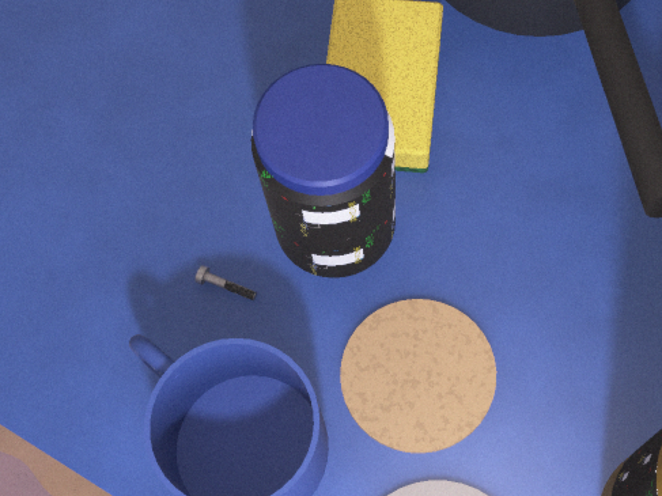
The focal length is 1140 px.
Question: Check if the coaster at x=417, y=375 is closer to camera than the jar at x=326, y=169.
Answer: no

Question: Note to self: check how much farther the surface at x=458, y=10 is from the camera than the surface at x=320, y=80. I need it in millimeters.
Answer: 169 mm

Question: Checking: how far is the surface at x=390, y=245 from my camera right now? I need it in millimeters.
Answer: 691 mm

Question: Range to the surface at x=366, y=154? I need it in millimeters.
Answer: 557 mm

